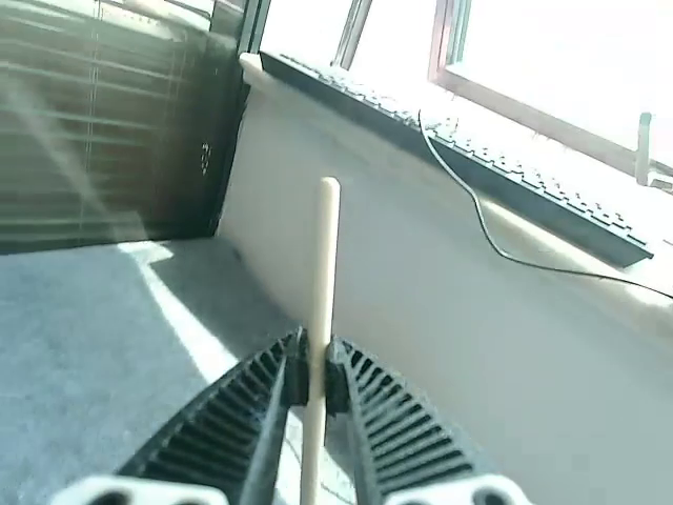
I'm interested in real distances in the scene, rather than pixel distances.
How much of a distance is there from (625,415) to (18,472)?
0.473 meters

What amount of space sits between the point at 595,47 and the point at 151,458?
2.730 feet

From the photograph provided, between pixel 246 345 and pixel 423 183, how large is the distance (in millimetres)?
288

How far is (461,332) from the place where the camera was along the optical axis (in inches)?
18.56

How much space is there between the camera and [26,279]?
544mm

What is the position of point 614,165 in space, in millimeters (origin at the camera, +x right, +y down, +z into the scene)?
(395, -130, 706)

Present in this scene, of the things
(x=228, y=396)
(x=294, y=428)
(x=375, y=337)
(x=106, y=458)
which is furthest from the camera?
(x=375, y=337)

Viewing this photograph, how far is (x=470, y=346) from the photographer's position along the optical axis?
0.465m

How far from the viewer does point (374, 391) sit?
0.102 m

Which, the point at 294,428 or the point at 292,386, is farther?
the point at 294,428

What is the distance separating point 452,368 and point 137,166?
0.473 meters

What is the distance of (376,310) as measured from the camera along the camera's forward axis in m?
0.544

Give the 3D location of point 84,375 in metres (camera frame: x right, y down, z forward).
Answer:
(-0.255, 0.118, 0.461)

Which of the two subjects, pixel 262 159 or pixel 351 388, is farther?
pixel 262 159

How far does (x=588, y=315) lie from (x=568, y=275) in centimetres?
5.1

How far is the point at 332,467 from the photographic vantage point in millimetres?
459

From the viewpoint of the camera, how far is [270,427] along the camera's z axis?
0.091 metres

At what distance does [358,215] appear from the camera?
54.8 cm

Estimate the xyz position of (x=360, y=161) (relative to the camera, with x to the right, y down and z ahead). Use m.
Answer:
(0.013, -0.103, 0.535)

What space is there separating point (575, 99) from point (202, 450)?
2.747 ft

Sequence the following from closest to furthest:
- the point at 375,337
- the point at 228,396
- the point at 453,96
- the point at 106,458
the point at 228,396, the point at 106,458, the point at 375,337, the point at 453,96

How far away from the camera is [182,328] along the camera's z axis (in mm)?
558

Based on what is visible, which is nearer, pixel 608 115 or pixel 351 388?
pixel 351 388
